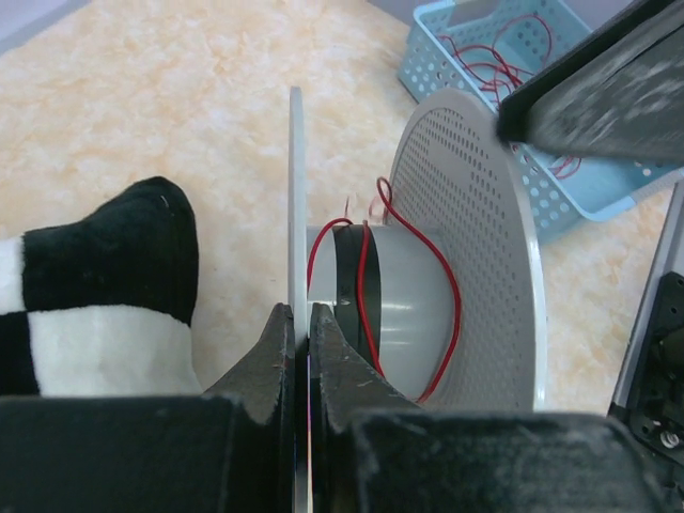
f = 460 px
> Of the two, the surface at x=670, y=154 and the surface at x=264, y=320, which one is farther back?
surface at x=264, y=320
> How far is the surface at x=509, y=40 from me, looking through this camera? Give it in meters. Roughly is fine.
0.63
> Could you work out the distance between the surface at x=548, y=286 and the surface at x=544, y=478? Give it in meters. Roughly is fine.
0.50
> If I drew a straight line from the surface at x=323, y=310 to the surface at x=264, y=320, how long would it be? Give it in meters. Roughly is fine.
0.28
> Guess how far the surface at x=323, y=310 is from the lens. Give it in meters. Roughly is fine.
0.14
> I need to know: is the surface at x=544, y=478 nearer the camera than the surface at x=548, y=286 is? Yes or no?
Yes
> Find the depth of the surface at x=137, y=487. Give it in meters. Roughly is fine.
0.03
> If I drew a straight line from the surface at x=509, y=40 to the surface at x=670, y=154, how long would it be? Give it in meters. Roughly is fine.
0.60
